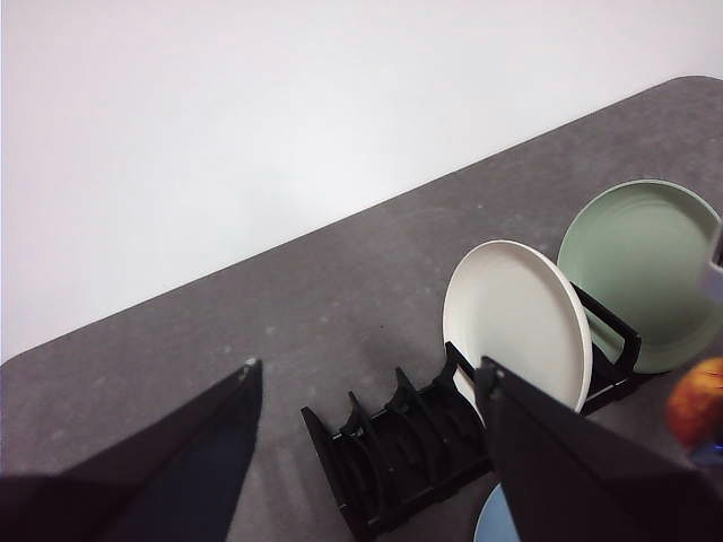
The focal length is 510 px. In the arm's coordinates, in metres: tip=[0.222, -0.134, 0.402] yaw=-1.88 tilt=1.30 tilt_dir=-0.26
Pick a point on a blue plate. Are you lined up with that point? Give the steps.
Blue plate: at (495, 525)
Going straight down, the gripper lands: below the image
Offset right in the image ≈ 0.040 m
Offset up in the image ≈ 0.153 m
Image right, in the arm's axes = (cos(yaw), sin(yaw)) = (cos(-1.88), sin(-1.88)) = (-0.304, -0.953)
Image up, in the arm's axes = (-sin(yaw), cos(yaw)) = (0.953, -0.304)
Move = offset right × image right + offset up × image up = 0.040 × (-0.304, -0.953) + 0.153 × (0.953, -0.304) = (0.134, -0.085) m
Goal = tip + move = (0.222, -0.134) + (0.134, -0.085) = (0.356, -0.219) m
Distance to move = √(0.134² + (-0.085)²) = 0.159 m
Lined up (within 0.02 m)? 0.159 ≥ 0.02, so no
